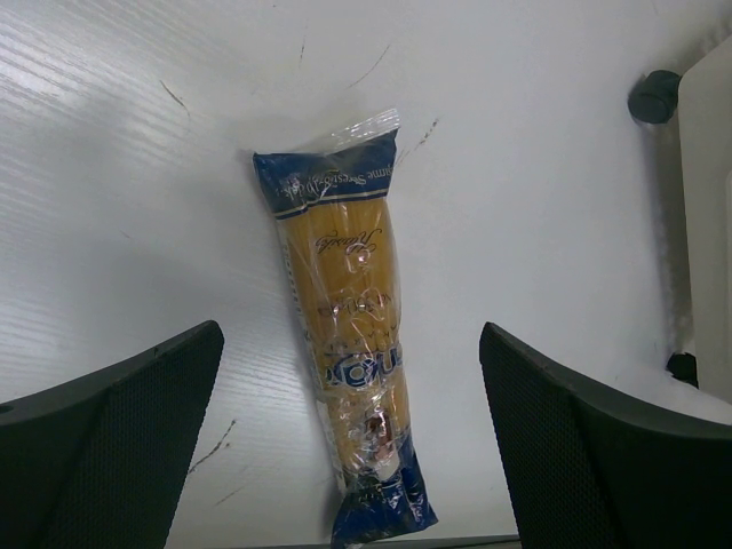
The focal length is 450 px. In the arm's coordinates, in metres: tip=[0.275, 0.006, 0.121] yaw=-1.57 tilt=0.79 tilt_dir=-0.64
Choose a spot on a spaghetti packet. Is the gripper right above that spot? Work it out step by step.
Spaghetti packet: at (326, 199)
Where the gripper would land: (248, 259)
Offset right in the picture ≈ 0.033 m
Offset up in the picture ≈ 0.034 m
Picture right, in the arm's axes = (cos(yaw), sin(yaw)) = (cos(-1.57), sin(-1.57)) = (0.001, -1.000)
Picture up, in the arm's axes = (-sin(yaw), cos(yaw)) = (1.000, 0.001)
Move = offset right · picture right + offset up · picture up = 0.033 · (0.001, -1.000) + 0.034 · (1.000, 0.001) = (0.034, -0.033) m
Goal = tip + move = (0.275, 0.006) + (0.034, -0.033) = (0.309, -0.027) m
Length of the move = √(0.034² + (-0.033)²) = 0.047 m
Lined up (within 0.02 m)? 0.047 ≥ 0.02, so no
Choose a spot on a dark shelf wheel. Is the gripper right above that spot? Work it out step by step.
Dark shelf wheel: at (654, 97)
Where the gripper would land: (248, 259)
Offset right in the picture ≈ 0.323 m
Offset up in the picture ≈ 0.100 m
Picture right, in the arm's axes = (cos(yaw), sin(yaw)) = (cos(-1.57), sin(-1.57)) = (0.001, -1.000)
Picture up, in the arm's axes = (-sin(yaw), cos(yaw)) = (1.000, 0.001)
Move = offset right · picture right + offset up · picture up = 0.323 · (0.001, -1.000) + 0.100 · (1.000, 0.001) = (0.100, -0.323) m
Goal = tip + move = (0.275, 0.006) + (0.100, -0.323) = (0.375, -0.317) m
Length of the move = √(0.100² + (-0.323)²) = 0.338 m
Lined up (within 0.02 m)? 0.338 ≥ 0.02, so no
